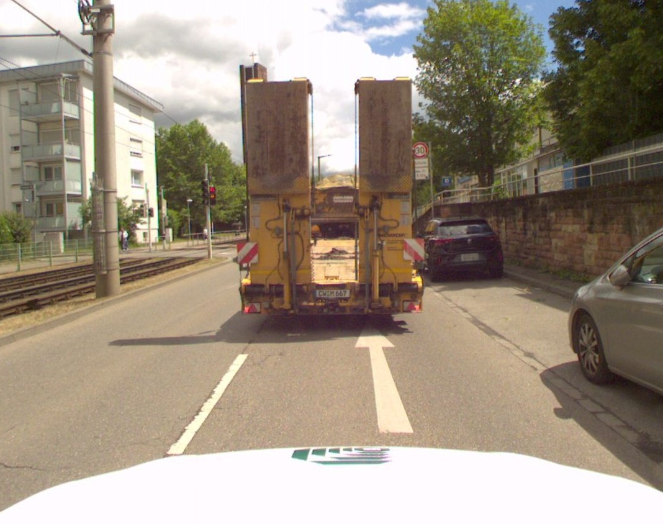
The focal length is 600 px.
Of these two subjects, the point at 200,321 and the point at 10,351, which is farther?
the point at 200,321

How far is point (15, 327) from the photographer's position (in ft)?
29.9

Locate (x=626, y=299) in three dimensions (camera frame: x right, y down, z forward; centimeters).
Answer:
(229, 28, 471)

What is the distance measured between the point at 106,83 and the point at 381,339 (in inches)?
356

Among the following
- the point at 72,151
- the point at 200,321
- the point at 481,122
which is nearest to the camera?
the point at 200,321

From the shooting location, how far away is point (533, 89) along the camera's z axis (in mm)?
23382

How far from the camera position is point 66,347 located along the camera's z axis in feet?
25.1

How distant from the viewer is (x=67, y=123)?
4514cm

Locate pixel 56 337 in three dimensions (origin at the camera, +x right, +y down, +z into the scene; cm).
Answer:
(-373, 99, 826)

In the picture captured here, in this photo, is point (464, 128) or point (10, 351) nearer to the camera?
point (10, 351)

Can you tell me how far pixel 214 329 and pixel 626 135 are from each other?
13021 millimetres

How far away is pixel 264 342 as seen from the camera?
26.0 ft

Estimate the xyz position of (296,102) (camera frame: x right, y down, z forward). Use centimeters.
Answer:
(-48, -215, 804)

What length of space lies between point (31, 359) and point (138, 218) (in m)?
40.1

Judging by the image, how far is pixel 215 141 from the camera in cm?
6549

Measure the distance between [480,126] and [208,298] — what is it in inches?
601

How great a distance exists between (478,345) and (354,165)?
2885 mm

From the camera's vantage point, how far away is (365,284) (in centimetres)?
828

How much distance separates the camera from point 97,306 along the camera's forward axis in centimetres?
1101

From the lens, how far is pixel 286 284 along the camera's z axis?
27.1ft

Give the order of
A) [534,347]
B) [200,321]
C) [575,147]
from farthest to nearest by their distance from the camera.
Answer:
[575,147] > [200,321] > [534,347]

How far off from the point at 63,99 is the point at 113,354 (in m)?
44.1
